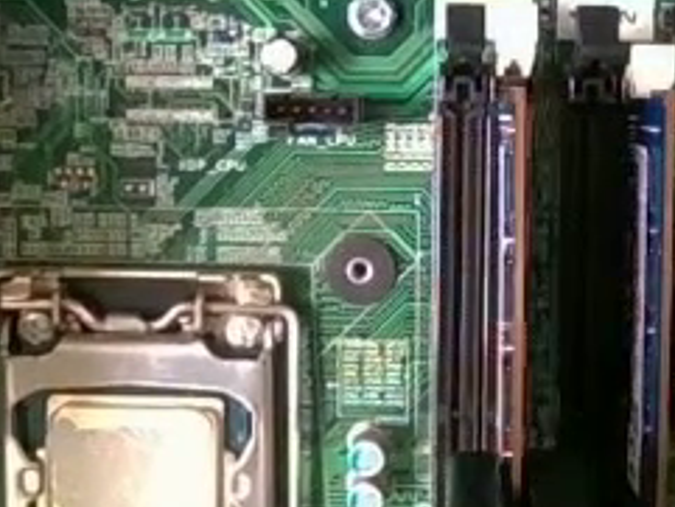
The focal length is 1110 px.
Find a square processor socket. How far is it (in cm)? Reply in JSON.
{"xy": [130, 463], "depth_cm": 18.9}
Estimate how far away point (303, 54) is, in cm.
18.5
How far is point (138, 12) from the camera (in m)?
0.189
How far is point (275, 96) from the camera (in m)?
0.184
